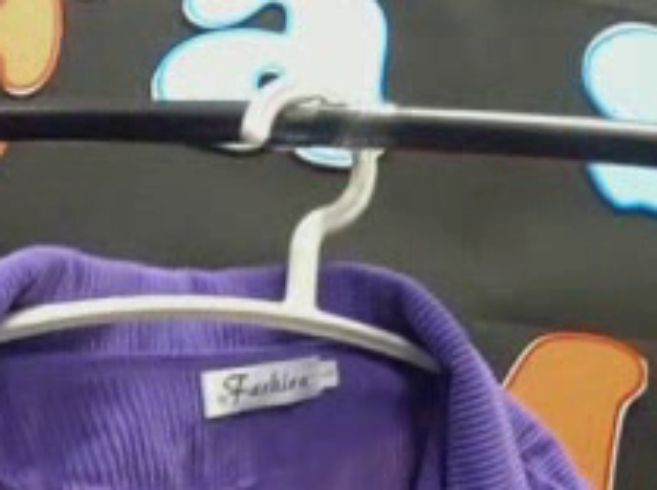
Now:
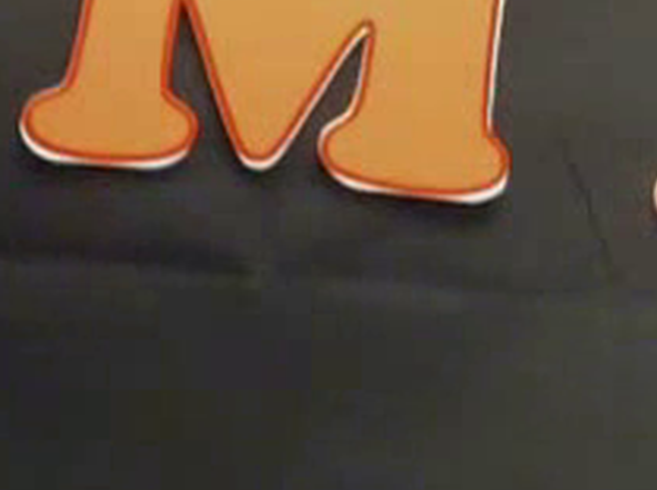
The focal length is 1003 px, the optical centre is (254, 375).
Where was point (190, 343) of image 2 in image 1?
out of view
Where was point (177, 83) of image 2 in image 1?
out of view
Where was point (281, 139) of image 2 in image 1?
out of view
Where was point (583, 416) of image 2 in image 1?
out of view
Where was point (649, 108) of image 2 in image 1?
out of view
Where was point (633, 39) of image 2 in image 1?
out of view
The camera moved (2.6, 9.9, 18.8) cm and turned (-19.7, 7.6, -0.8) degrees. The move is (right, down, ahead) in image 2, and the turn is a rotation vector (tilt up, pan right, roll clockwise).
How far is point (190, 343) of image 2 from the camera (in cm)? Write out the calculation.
Same point in image 1: out of view, so can't triangulate
Estimated depth ~ 72.7 cm
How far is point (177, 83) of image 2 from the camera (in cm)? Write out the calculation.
Same point in image 1: out of view, so can't triangulate
Estimated depth ~ 68.1 cm
